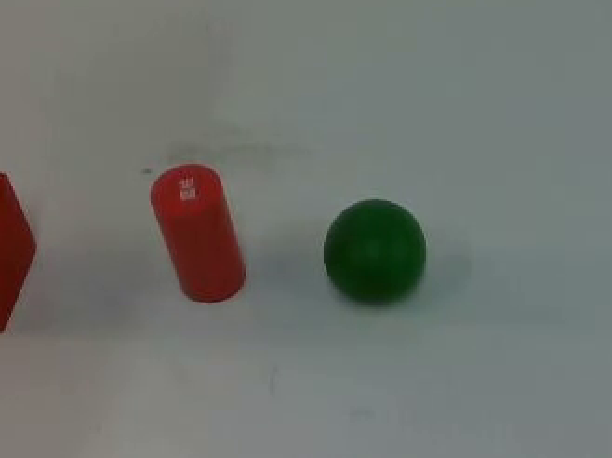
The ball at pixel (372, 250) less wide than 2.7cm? no
